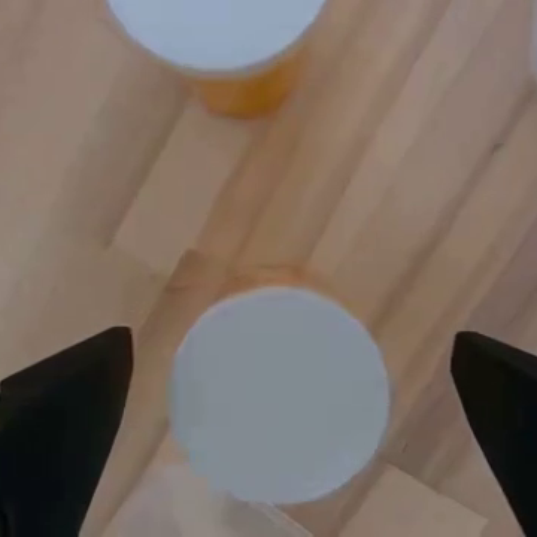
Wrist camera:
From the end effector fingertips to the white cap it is 19 millimeters.
